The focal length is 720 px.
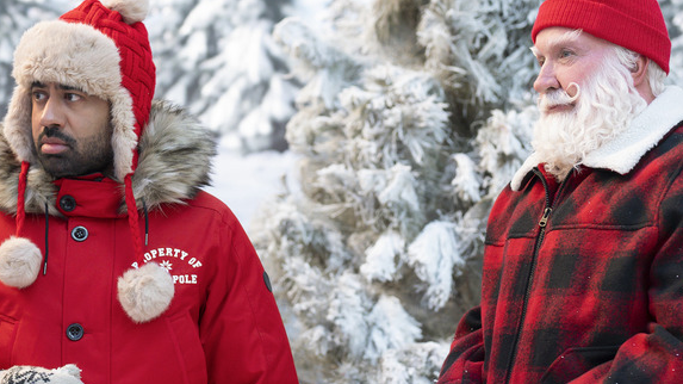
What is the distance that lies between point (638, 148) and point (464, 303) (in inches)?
89.9

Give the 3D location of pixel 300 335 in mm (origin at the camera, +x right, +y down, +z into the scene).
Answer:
(-215, 763, 3794)

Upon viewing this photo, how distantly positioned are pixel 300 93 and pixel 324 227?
2.58 ft

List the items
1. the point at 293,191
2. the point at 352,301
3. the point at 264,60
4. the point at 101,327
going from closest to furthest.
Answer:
1. the point at 101,327
2. the point at 352,301
3. the point at 293,191
4. the point at 264,60

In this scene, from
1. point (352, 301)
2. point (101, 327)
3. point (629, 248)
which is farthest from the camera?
point (352, 301)

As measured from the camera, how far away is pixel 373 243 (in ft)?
12.8

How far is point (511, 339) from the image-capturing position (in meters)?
1.87

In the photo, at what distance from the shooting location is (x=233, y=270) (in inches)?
85.7

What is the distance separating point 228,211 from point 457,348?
820 mm

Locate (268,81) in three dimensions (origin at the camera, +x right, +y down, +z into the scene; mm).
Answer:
(-724, -1095, 7170)

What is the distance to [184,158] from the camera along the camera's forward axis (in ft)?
7.27

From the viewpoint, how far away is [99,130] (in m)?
2.17

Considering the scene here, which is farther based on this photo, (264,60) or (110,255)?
(264,60)

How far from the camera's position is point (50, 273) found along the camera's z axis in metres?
2.01

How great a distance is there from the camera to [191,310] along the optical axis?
2097 mm

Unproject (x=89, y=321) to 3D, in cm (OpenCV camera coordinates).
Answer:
(-70, 36, 198)

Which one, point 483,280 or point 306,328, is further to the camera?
point 306,328

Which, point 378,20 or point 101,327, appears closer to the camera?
point 101,327

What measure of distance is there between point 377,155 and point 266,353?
176cm

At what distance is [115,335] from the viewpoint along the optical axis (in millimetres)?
1989

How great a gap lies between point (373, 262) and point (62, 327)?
6.09ft

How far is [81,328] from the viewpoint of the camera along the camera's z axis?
1967 millimetres

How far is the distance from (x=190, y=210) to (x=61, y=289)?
17.1 inches
